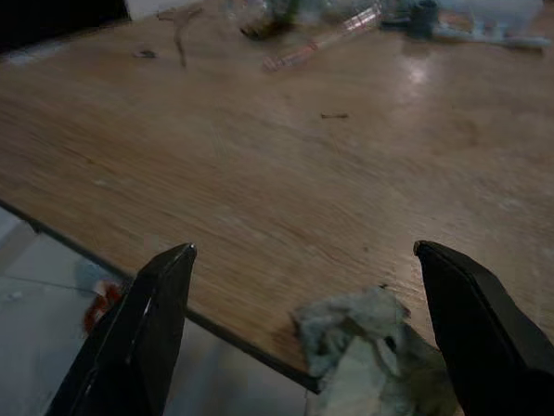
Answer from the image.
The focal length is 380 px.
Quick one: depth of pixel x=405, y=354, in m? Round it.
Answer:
0.11 metres
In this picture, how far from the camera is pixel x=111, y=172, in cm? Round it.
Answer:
21 centimetres
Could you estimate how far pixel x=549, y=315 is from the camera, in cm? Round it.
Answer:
13 centimetres
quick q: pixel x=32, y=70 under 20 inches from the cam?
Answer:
Yep
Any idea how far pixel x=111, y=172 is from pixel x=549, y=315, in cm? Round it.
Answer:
21 centimetres
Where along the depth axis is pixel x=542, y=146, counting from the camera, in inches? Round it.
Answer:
8 inches
